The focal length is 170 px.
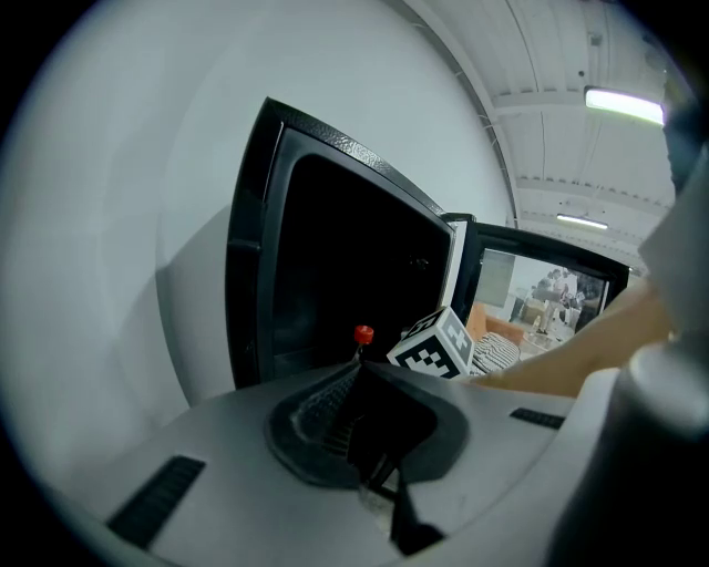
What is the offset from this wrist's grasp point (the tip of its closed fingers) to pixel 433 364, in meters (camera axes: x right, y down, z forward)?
(0.069, 0.031, 0.040)

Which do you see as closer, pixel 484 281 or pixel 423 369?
pixel 423 369

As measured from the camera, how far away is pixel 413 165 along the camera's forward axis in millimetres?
677

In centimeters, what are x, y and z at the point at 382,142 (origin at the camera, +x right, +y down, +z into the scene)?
(10.1, -55.5, 54.7)

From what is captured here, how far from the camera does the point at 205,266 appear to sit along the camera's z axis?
0.325 metres

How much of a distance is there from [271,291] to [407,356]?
0.142m

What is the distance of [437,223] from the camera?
26.5 centimetres

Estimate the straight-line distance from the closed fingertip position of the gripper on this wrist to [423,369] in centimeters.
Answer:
8.4

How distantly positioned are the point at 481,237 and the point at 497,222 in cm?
224.0

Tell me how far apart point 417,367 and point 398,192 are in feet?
0.655

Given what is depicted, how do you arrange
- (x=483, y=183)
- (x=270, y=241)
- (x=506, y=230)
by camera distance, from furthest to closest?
(x=483, y=183) > (x=506, y=230) > (x=270, y=241)

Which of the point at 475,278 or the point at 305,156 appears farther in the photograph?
the point at 475,278

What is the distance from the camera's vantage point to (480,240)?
0.917 feet

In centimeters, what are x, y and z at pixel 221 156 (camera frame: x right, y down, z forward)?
(-32.7, -30.1, 27.7)

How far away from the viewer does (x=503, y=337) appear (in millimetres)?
1357

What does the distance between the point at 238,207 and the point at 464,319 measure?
0.386 metres

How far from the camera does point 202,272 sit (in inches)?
12.67

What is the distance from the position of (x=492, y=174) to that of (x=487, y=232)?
2176 mm

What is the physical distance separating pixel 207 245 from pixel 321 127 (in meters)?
0.395

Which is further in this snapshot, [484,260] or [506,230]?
[484,260]

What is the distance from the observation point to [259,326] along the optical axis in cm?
11.0

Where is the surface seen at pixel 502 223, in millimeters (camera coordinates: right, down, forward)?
(2007, -812, 1812)

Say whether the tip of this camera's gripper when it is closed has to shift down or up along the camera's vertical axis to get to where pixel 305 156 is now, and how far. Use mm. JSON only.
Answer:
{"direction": "up", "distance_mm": 149}

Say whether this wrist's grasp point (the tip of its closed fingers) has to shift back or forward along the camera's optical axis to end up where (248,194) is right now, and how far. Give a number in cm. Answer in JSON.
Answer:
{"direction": "back", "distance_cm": 2.3}

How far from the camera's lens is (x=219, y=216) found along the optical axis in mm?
322

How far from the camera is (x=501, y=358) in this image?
3.150 feet

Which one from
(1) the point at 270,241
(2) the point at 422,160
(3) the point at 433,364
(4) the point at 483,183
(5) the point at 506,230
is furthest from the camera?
(4) the point at 483,183
